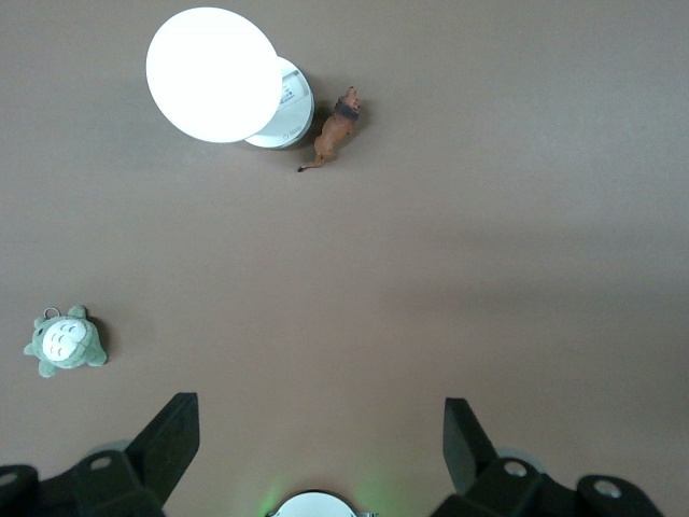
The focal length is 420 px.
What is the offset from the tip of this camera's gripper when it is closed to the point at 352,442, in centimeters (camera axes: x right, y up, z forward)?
(1.8, -23.5, 52.7)

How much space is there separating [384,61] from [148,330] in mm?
536

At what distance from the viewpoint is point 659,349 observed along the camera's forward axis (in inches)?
25.61

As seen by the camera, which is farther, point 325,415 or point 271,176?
point 325,415

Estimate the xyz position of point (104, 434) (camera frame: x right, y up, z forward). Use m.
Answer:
(-0.409, -0.289, 0.696)

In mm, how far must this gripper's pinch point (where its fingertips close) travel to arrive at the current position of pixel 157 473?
63

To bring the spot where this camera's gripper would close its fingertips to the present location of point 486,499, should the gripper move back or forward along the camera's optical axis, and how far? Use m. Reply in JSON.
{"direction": "back", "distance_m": 0.073}

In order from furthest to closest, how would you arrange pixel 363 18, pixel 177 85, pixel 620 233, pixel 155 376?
pixel 155 376 → pixel 620 233 → pixel 363 18 → pixel 177 85

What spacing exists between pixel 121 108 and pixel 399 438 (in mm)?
662

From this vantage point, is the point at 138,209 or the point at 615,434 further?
the point at 615,434

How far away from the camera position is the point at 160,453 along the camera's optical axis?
0.12 meters

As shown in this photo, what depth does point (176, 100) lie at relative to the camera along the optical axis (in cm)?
36.3

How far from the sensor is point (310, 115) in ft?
1.85

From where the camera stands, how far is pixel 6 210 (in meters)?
0.62

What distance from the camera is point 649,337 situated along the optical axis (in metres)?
0.65

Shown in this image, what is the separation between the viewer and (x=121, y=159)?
60.2cm

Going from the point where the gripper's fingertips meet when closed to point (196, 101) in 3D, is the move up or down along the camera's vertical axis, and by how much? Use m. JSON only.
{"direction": "up", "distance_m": 0.205}

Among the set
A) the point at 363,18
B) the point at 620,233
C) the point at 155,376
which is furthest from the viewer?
the point at 155,376

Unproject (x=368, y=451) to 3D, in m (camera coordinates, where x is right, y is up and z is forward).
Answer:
(0.035, -0.315, 0.695)

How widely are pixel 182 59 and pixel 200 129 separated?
0.06 metres

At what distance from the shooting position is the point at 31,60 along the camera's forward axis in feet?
1.89

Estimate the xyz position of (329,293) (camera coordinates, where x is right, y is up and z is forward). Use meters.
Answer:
(-0.027, -0.046, 0.639)

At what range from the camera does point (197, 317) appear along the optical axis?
25.60 inches

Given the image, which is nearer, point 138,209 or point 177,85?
point 177,85

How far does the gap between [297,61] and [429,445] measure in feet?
2.05

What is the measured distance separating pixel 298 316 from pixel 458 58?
43.4 centimetres

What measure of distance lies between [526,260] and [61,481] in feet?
2.05
